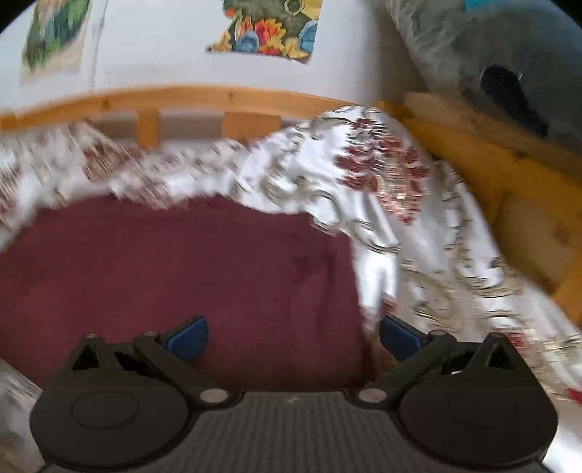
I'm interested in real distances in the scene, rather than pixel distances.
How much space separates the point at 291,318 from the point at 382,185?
0.212 metres

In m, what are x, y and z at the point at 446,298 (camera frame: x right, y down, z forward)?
(0.144, 0.043, 0.226)

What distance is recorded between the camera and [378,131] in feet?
1.201

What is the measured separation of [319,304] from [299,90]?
0.525 m

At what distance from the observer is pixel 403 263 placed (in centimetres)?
26.5

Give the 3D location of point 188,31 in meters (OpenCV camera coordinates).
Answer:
(-0.235, -0.492, 0.414)

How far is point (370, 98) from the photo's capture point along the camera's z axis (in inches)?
21.84

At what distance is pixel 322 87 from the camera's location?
1.750 ft

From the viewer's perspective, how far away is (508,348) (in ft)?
0.216

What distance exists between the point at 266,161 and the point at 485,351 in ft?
1.269

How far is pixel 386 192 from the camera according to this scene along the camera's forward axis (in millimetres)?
317

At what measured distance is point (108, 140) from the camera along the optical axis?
456 mm

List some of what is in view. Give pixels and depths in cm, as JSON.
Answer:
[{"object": "maroon garment", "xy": [181, 269], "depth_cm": 24.8}]

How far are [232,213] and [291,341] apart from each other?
0.564 ft

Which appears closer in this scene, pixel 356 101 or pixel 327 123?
pixel 327 123

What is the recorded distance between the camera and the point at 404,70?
1.693ft

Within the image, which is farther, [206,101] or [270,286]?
[206,101]
